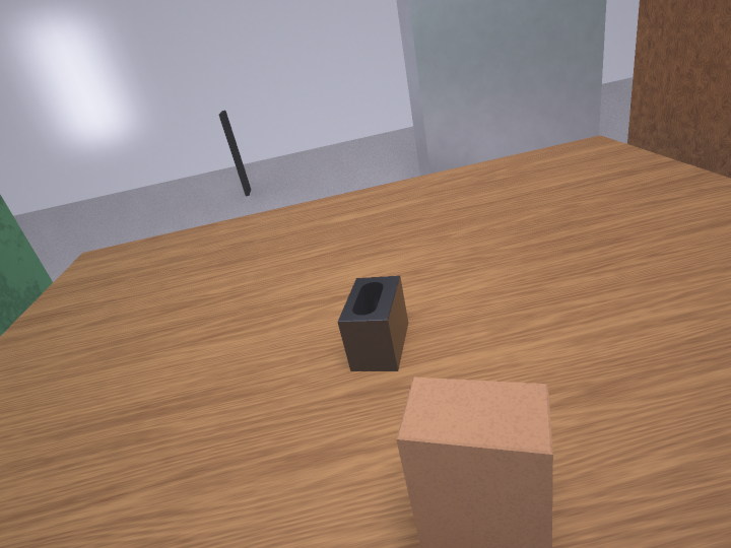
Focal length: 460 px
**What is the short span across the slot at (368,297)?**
about 0.8 inches

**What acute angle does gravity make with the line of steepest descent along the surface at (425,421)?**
about 90°

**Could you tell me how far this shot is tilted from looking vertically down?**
about 62°

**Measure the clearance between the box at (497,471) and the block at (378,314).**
about 4.8 inches

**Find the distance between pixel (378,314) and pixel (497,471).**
about 7.3 inches

